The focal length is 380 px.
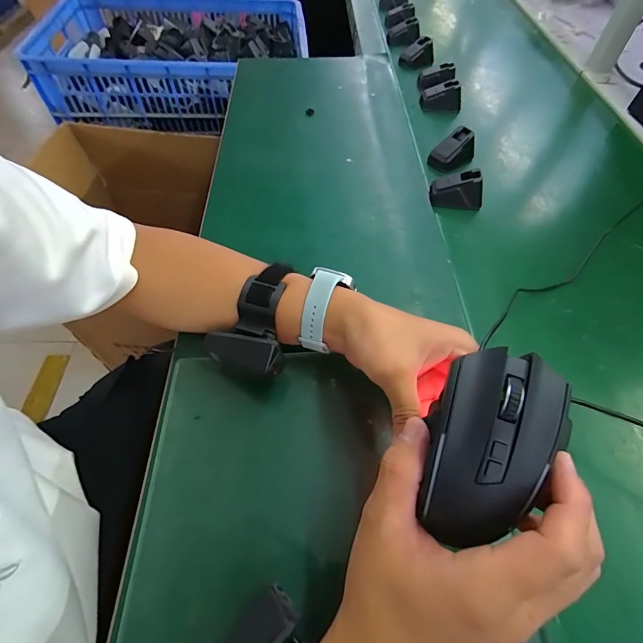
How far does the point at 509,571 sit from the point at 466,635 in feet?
0.115

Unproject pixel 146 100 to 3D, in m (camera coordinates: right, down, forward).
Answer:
(-0.393, -0.501, 0.850)

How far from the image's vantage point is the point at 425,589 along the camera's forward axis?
7.02 inches

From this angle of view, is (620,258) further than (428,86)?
No

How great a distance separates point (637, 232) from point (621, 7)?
80.5 centimetres

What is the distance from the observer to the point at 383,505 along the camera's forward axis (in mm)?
197

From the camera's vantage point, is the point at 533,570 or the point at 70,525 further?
the point at 70,525

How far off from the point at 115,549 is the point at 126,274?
281 millimetres

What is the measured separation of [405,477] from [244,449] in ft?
0.546

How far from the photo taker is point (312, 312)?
315 millimetres

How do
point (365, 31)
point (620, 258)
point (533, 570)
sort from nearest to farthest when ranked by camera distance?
1. point (533, 570)
2. point (620, 258)
3. point (365, 31)

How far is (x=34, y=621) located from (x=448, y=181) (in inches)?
22.54

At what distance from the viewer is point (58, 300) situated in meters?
0.295

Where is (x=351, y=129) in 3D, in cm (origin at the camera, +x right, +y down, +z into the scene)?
(4.8, -30.9, 59.0)

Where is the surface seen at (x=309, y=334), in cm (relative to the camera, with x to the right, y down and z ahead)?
(-1.0, 1.0, 32.3)

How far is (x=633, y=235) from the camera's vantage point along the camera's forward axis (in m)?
0.441

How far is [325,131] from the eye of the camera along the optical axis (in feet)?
1.929

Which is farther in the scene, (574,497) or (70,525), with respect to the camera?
(70,525)

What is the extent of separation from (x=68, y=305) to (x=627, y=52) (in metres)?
1.124

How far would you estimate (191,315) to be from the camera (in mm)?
361

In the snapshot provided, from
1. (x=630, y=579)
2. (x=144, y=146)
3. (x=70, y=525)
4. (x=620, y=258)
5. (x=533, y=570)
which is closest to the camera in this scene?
(x=533, y=570)

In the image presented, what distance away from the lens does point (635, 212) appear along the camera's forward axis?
44.6 cm

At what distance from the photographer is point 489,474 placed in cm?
17.7
